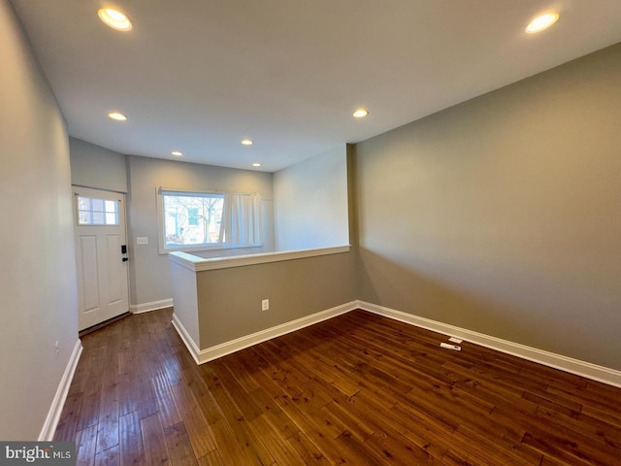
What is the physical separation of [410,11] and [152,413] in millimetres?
3167

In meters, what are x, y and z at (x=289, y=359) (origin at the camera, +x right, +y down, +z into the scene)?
(-0.21, 1.27, 2.46)

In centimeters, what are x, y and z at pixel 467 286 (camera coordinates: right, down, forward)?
(171, 59, 269)

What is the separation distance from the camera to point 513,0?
1412mm

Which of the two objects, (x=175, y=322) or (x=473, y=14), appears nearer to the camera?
(x=473, y=14)

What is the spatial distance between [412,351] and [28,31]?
3859mm

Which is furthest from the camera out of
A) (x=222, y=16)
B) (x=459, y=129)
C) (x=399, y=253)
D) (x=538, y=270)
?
(x=399, y=253)

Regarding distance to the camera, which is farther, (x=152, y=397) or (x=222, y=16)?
(x=152, y=397)

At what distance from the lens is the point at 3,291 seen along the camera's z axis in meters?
1.13

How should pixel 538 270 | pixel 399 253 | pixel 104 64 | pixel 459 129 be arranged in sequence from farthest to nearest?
pixel 399 253, pixel 459 129, pixel 538 270, pixel 104 64

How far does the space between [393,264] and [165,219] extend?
3.83 meters

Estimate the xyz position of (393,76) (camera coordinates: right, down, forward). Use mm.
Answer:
(704, -1331, 2090)

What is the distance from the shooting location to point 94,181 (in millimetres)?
3449

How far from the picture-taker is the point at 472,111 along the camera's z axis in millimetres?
2557

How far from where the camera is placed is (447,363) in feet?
7.57

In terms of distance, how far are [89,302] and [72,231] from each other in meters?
1.17

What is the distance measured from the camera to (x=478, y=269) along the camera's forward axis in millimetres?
2590

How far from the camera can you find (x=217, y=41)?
5.41ft

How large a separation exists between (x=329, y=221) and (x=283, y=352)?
7.06 feet

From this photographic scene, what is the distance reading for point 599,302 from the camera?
1.96 m

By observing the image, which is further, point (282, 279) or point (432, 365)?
point (282, 279)

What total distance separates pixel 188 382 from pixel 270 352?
787mm

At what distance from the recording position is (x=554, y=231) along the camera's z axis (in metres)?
2.13
